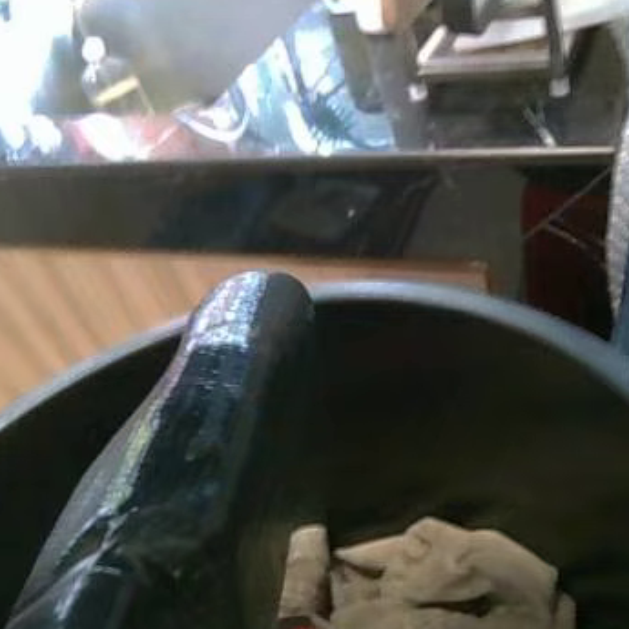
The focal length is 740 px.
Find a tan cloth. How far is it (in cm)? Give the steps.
Location: (442, 598)
Endpoints: (332, 597), (566, 597)
Span in pixels = 566 - 332 = 234 px
Real span ≈ 10.2 cm
Distance = focal length × real span / span in pixels = 740 × 10.2 / 234 = 32.3 cm
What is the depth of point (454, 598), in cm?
30.2
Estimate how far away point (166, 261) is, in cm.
68.2
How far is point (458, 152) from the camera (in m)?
0.471
